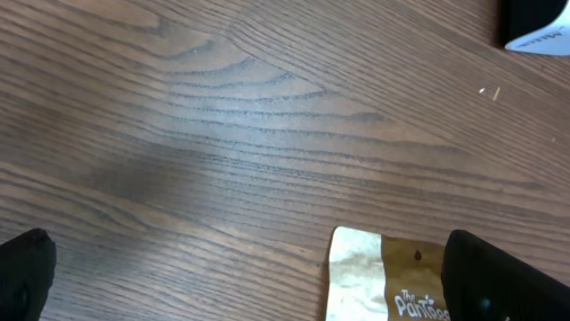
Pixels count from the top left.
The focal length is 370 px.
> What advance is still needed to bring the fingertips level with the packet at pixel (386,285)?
Something like 0.122 meters.
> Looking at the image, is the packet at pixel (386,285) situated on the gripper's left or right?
Right for the packet at pixel (386,285).
